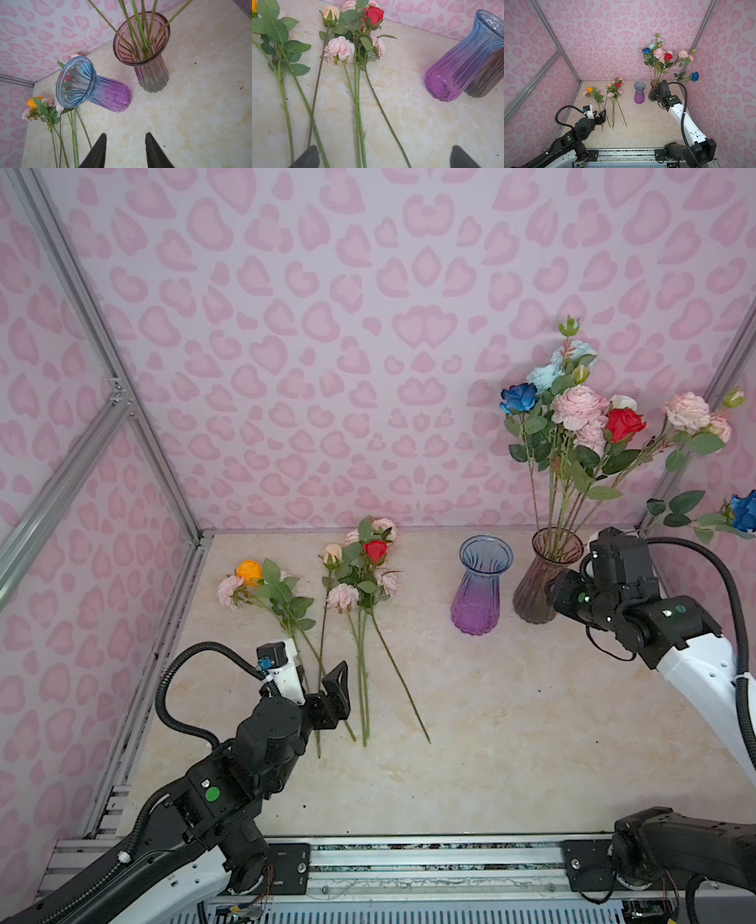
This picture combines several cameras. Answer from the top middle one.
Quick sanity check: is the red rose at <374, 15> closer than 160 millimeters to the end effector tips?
nope

